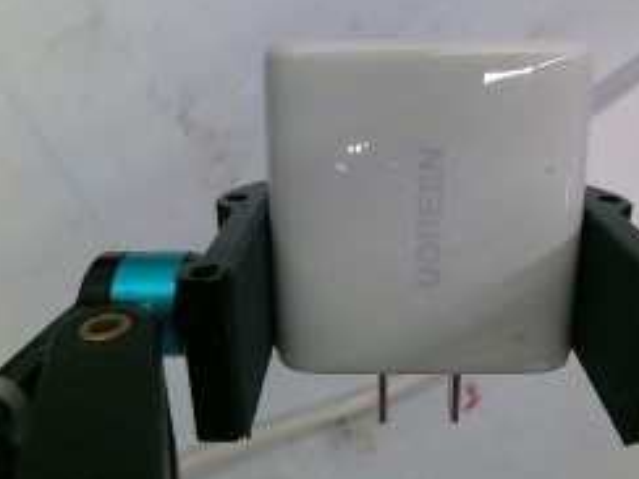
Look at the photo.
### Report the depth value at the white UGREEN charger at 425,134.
It's about 8.5 centimeters away.

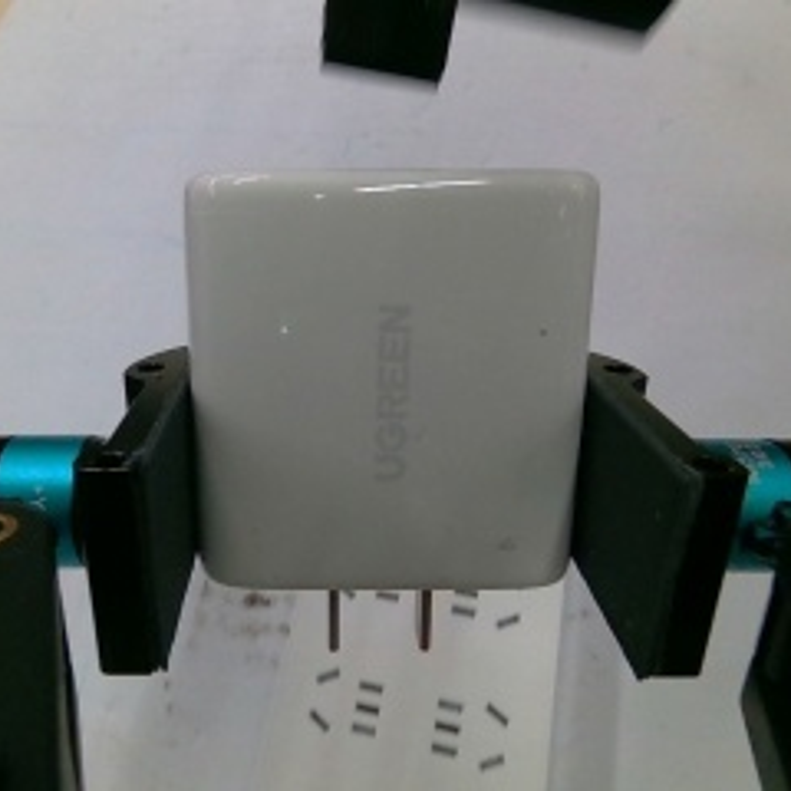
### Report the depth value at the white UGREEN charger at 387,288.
It's about 8.1 centimeters away.

